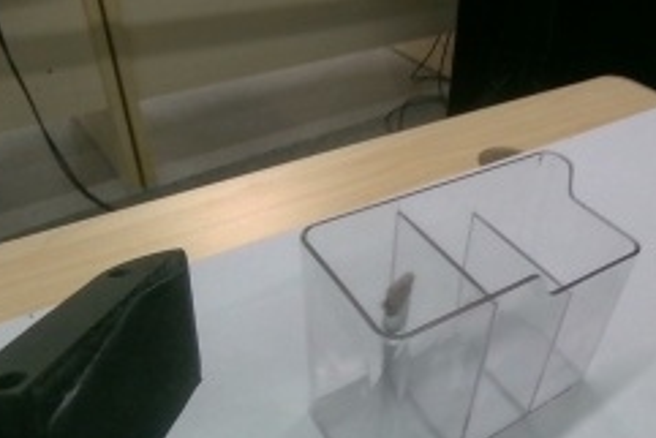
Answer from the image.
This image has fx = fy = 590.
In the real world, how wide is the organizer? 142 mm
What's the range from the camera to the organizer? 206 mm
